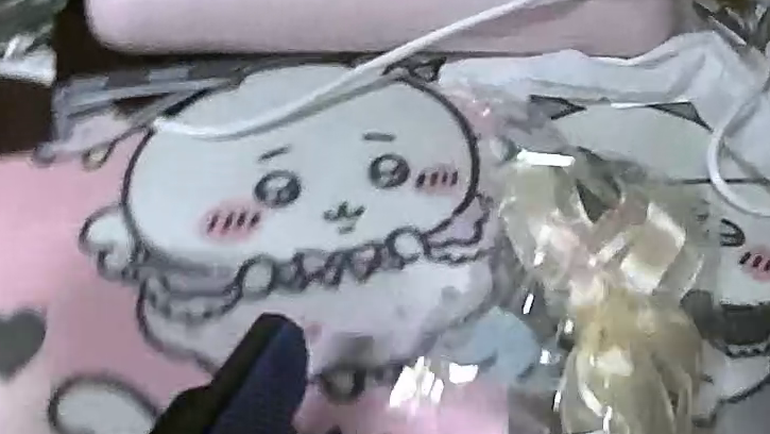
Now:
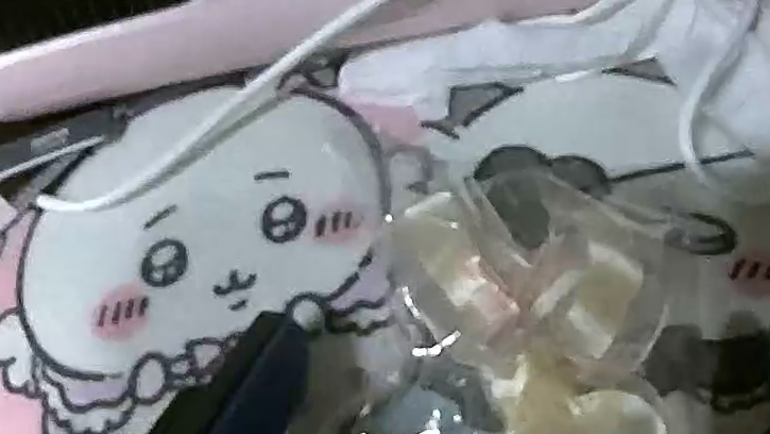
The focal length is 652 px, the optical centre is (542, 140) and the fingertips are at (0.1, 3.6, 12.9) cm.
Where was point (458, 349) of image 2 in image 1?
[543, 270]
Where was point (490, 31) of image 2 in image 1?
[570, 56]
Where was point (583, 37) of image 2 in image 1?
[637, 76]
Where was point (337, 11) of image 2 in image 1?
[450, 19]
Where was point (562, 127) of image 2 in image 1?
[615, 139]
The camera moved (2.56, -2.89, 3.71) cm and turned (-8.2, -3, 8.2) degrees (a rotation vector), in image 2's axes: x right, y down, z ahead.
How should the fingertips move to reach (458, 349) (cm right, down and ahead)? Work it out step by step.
Match in image 1: (543, 270)
Lens distortion: small
Corrected for the turn = (543, 270) rotated by (8.2, 3, -8.2) degrees = (588, 172)
Shift in y = 172 - 349 = -177 px
Pixels from centre = 172 - 140 = 32 px
Depth = (focal length × move down - pixels from centre × move ahead) / shift = (652 × (-2.89) - 32 × 3.71) / (-177) = (-1884.28 - 118.72) / (-177) = -2003 / (-177) = 11.3 cm
Right of the camera ≈ -1.5 cm
Down from the camera ≈ 3.8 cm
From the fingertips = (right, down, depth) - fingertips = (-1.5, 3.8, 11.3) - (0.1, 3.6, 12.9) = (-1.6, 0.2, -1.6) cm
Would closing now pinch that exact spot? yes
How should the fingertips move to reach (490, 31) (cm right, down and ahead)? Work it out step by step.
Match in image 1: (570, 56)
Lens distortion: small
Corrected for the turn = (570, 56) rotated by (8.2, 3, -8.2) degrees = (586, -47)
Shift in x = 586 - 490 = 96 px
Pixels from centre = 586 - 542 = 44 px
Depth = (focal length × move right - pixels from centre × move ahead) / shift = (652 × 2.56 - 44 × 3.71) / 96 = (1669.12 - 163.24) / 96 = 1505.88 / 96 = 15.7 cm
Right of the camera = (x - centre x) × depth / focal length = (490 - 542) × 15.7 / 652 = -1.3 cm
Down from the camera = (y - centre y) × depth / focal length = (31 - 140) × 15.7 / 652 = -2.6 cm
From the fingertips = (right, down, depth) - fingertips = (-1.3, -2.6, 15.7) - (0.1, 3.6, 12.9) = (-1.4, -6.2, 2.8) cm
Would closing now pinch that exact spot? no
